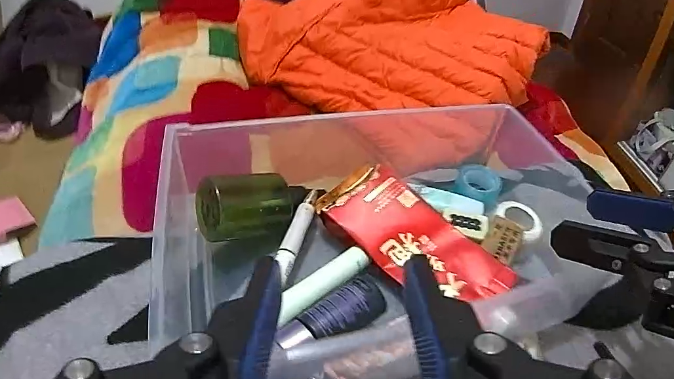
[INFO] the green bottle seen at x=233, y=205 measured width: 3.8 cm.
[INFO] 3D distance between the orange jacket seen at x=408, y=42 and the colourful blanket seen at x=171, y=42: 39.7 cm.
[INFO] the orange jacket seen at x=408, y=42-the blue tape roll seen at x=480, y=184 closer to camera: The blue tape roll.
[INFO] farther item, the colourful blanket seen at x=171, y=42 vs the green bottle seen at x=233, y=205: The colourful blanket.
